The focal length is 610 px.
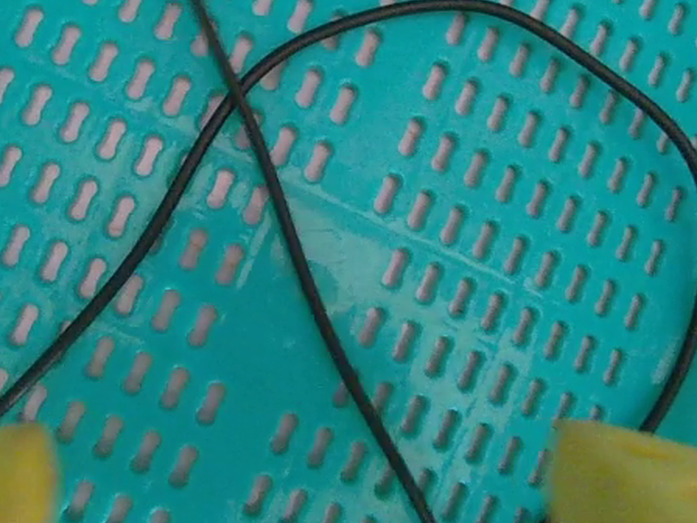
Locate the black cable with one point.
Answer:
(240,103)

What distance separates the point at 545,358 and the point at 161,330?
0.093 metres

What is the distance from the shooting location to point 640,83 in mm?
162

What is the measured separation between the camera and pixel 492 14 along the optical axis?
0.485 feet

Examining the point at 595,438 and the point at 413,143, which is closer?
the point at 595,438

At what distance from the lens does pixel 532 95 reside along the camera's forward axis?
0.153 m

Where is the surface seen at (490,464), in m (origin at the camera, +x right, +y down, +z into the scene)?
(0.034, 0.049, 0.154)

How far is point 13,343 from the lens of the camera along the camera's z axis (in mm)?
127

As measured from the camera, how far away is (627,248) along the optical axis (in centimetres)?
16.1

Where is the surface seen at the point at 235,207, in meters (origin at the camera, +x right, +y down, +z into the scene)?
(-0.026, -0.012, 0.138)

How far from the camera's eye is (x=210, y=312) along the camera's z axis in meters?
0.138

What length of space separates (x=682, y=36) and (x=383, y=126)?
8.5 centimetres

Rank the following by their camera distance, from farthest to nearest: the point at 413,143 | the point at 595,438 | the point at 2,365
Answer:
the point at 413,143 → the point at 2,365 → the point at 595,438

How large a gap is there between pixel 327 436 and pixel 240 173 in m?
0.064

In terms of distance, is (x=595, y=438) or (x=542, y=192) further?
(x=542, y=192)

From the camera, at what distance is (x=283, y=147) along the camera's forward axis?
0.462ft

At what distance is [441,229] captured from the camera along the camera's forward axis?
5.89 inches

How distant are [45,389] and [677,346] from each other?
0.504ft
